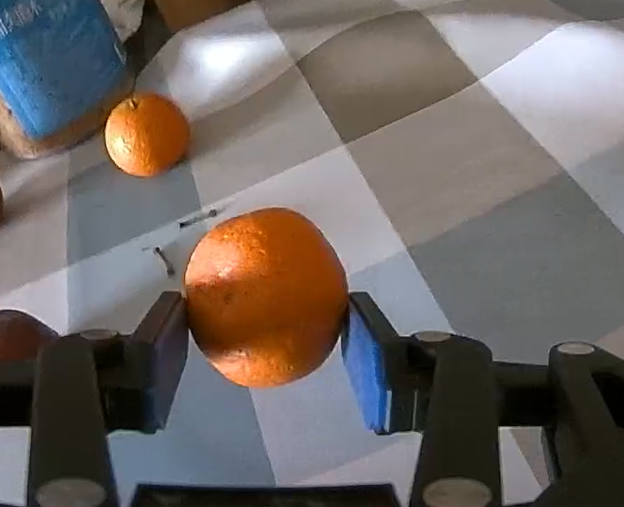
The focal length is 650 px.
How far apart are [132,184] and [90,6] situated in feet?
0.325

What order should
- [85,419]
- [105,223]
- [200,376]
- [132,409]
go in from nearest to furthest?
[85,419] < [132,409] < [200,376] < [105,223]

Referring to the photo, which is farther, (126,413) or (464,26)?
(464,26)

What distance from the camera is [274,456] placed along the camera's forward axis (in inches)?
7.26

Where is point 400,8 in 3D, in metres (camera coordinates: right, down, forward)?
(0.045, -0.119, 0.307)

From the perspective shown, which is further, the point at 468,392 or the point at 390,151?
the point at 390,151

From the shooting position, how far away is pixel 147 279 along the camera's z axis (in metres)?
0.248

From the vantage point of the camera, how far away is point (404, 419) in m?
0.098

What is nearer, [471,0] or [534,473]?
[534,473]

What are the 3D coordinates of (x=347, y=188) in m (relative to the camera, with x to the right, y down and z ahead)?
(0.014, -0.024, 0.248)

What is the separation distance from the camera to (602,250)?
0.194 metres

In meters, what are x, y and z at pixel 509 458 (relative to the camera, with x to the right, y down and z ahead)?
(0.050, 0.053, 0.155)

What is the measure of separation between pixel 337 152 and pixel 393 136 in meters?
0.024

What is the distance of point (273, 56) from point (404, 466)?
20.9 cm

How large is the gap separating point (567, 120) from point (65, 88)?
234mm

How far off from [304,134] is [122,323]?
11.0cm

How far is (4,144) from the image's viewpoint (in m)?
0.326

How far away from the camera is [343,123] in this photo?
27.2 cm

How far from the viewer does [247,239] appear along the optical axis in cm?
12.8

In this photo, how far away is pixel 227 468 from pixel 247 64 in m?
0.199

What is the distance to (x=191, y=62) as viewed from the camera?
325 millimetres

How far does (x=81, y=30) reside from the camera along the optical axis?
30.0 centimetres

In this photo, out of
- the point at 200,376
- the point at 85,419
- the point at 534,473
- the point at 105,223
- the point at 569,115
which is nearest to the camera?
the point at 85,419
